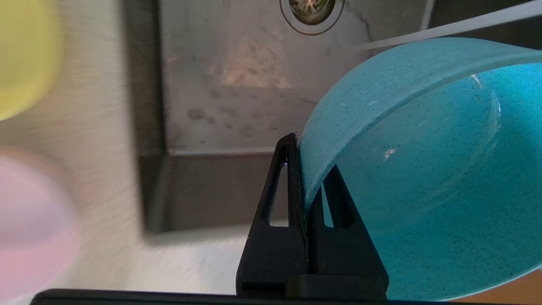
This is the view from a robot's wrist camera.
Question: Depth-wise, which is further back, the spot at 221,75 or the blue bowl at pixel 423,169?
Answer: the spot at 221,75

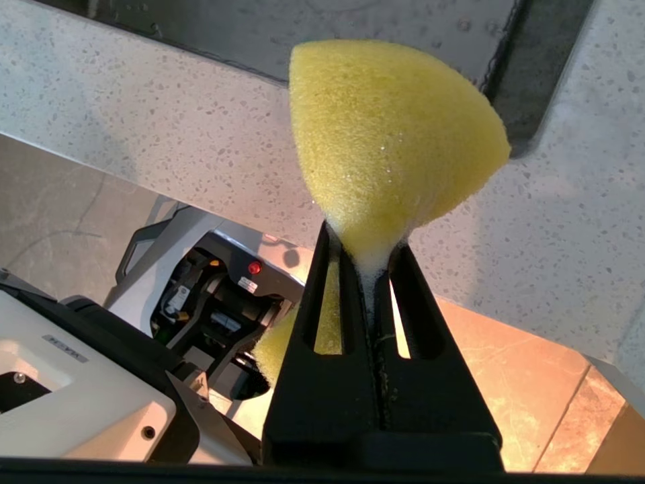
Question: Depth-wise, which is further back, the spot at 19,88 or the spot at 580,70?
Answer: the spot at 19,88

